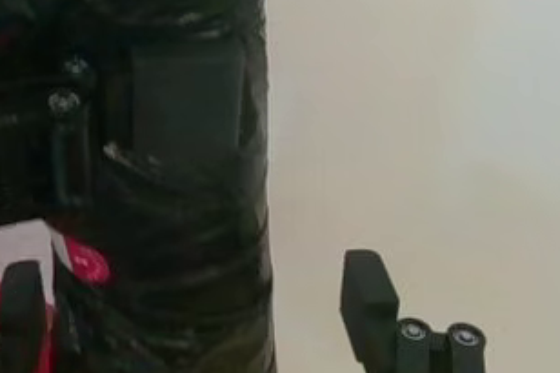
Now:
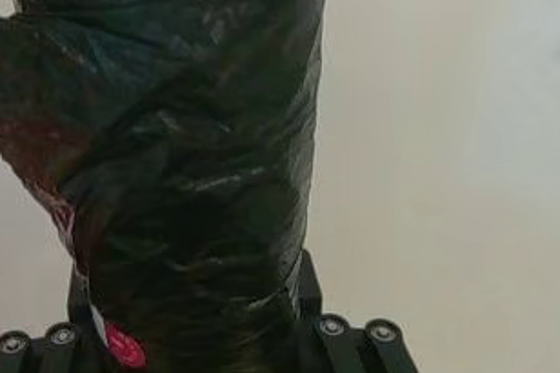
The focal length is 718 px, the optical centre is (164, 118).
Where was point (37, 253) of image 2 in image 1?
hidden
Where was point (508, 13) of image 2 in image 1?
out of view
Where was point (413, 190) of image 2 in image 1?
out of view
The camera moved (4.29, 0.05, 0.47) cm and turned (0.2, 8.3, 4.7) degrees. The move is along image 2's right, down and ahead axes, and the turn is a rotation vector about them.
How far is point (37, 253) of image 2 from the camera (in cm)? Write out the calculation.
In image 1: hidden, so can't triangulate
Depth ≈ 32.8 cm
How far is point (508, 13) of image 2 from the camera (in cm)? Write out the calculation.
In image 1: out of view, so can't triangulate
Depth ≈ 22.9 cm
